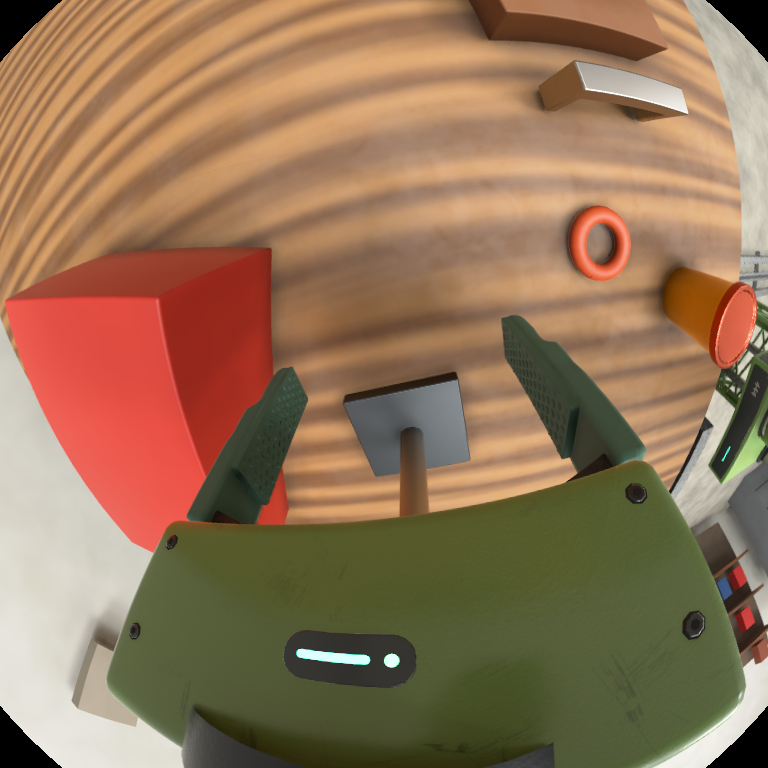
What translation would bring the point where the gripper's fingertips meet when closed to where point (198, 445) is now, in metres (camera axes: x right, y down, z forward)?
(-0.117, 0.048, 0.009)

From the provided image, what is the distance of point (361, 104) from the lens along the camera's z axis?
0.15 metres

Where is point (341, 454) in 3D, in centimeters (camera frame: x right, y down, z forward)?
(-4.9, 8.1, 34.0)

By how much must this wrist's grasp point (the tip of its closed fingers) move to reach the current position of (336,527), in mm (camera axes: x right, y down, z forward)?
(-15, 37, -97)

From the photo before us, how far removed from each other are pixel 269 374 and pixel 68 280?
20.6 centimetres

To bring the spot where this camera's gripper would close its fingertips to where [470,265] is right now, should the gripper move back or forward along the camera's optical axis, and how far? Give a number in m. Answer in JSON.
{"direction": "forward", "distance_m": 0.076}

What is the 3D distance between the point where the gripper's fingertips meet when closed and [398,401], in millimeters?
134

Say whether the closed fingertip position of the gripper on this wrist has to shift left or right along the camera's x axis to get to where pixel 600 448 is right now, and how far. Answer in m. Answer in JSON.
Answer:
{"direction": "right", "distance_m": 0.048}

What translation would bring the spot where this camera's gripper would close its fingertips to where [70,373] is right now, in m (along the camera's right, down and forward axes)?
(-0.222, 0.004, -0.019)

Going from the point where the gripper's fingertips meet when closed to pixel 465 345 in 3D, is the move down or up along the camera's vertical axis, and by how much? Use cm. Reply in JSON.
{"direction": "up", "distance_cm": 2.3}

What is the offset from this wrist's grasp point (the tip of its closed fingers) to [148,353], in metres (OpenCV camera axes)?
(-0.122, -0.004, -0.029)

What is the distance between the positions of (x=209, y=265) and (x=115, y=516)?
0.34m

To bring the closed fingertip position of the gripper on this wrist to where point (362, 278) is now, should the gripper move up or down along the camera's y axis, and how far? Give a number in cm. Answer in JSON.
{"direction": "up", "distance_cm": 7.4}

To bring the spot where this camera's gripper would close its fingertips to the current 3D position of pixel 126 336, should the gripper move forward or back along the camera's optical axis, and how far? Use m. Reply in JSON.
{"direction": "back", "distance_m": 0.034}

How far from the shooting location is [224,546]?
0.05m

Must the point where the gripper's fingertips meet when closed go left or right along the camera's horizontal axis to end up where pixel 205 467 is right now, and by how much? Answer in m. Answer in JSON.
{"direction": "left", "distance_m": 0.120}

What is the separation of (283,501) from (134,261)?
0.34m

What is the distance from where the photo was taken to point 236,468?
91 millimetres

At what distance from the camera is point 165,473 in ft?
0.55

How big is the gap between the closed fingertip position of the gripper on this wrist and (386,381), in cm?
13.9
